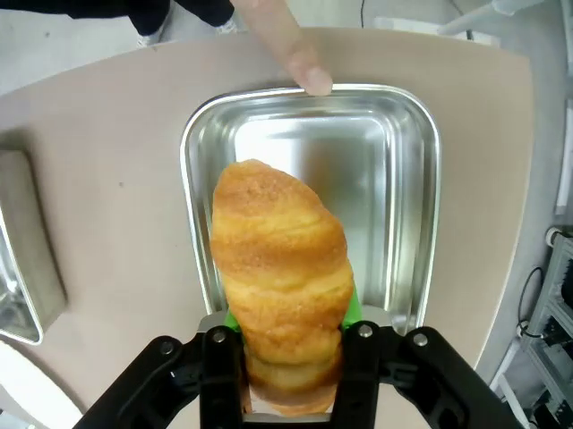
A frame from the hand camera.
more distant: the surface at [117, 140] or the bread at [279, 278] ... The surface at [117, 140]
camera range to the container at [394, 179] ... 0.193 m
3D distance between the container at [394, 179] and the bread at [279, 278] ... 0.125 m
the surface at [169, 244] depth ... 0.229 m
